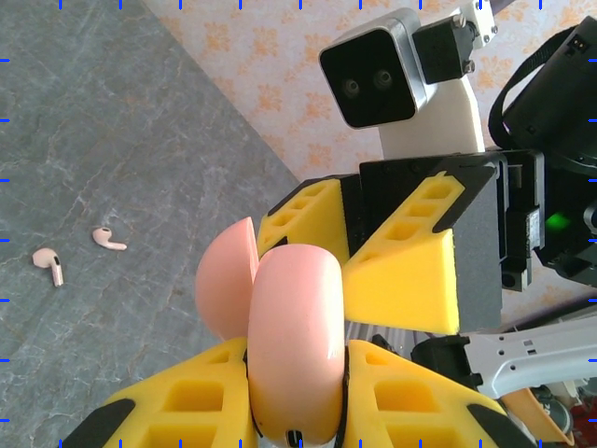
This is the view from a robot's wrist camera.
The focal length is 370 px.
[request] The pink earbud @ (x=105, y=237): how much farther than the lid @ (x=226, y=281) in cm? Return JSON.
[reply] {"value_cm": 24.6}
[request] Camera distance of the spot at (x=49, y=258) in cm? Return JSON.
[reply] {"value_cm": 29.3}
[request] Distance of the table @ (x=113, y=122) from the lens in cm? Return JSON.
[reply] {"value_cm": 42.7}
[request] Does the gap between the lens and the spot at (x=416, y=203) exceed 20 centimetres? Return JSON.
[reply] {"value": false}
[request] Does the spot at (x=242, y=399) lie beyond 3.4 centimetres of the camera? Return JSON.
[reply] {"value": true}
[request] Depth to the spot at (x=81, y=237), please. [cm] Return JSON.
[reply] {"value_cm": 33.2}
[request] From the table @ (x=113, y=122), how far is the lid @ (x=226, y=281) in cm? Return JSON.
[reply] {"value_cm": 41.1}
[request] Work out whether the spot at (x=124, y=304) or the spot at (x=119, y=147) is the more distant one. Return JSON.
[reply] {"value": "spot at (x=119, y=147)"}
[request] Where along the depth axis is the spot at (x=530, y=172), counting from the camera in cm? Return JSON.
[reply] {"value_cm": 14.4}
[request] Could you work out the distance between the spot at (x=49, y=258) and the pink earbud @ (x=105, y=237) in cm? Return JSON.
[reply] {"value_cm": 5.2}
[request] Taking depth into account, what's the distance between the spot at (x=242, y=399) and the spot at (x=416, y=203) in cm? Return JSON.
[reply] {"value_cm": 9.2}
